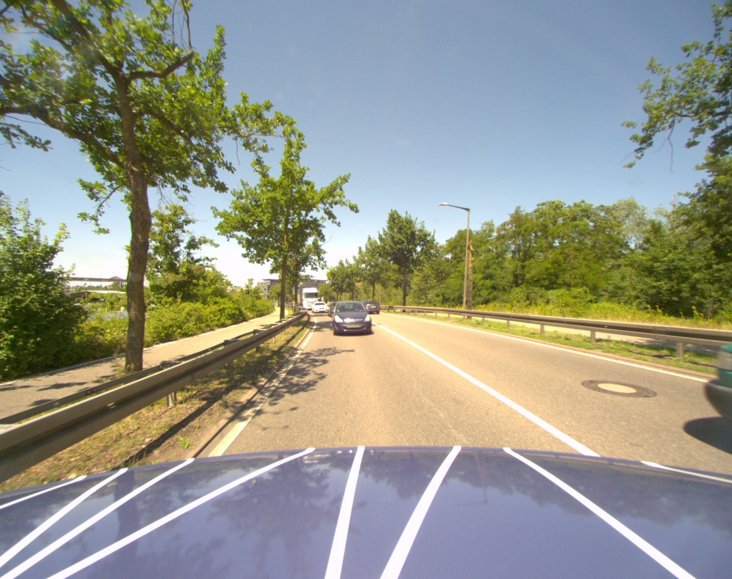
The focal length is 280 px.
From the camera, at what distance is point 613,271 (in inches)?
1086

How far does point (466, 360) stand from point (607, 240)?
1031 inches

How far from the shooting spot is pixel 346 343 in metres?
10.6

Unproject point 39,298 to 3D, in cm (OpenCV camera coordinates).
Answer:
(-643, 19, 549)

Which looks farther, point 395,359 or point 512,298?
point 512,298

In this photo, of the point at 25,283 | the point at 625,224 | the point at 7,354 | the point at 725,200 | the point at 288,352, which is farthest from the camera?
the point at 625,224

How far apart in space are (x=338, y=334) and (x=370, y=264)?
90.6ft

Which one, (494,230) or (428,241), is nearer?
(428,241)

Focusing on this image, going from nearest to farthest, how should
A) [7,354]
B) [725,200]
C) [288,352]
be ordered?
[7,354]
[288,352]
[725,200]

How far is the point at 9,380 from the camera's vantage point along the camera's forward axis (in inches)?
193

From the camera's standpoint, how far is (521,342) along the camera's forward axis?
9681 mm

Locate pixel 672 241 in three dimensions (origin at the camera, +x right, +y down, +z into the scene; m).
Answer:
(24.66, -3.79, 23.58)

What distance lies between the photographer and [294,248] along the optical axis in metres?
14.7

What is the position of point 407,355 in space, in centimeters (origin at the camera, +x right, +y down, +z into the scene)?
(118, 191, 814)

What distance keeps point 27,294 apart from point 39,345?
1.00 metres

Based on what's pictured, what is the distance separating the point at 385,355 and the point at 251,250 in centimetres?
954

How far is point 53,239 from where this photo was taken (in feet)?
20.1

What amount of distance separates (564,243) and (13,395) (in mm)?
35300

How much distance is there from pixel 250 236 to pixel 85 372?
9.47m

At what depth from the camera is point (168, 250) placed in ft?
47.5

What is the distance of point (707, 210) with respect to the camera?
17.0 meters

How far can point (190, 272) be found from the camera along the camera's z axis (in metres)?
14.6

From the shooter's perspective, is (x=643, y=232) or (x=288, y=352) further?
(x=643, y=232)
